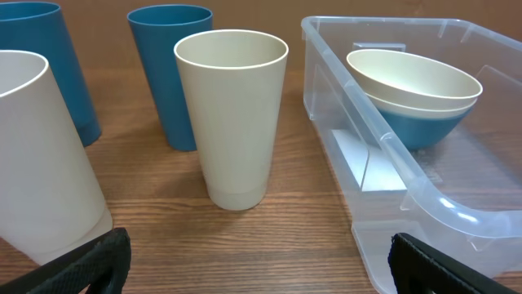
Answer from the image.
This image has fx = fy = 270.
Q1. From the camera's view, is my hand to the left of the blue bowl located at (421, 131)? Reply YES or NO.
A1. YES

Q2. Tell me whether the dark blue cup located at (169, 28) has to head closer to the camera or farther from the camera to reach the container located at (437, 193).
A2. closer

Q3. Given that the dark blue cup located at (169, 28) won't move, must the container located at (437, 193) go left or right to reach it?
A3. left

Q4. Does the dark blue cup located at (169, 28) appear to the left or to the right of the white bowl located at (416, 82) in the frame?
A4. left

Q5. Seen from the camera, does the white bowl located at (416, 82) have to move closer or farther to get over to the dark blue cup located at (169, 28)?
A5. closer

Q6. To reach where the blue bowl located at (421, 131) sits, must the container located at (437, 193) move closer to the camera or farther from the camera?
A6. farther

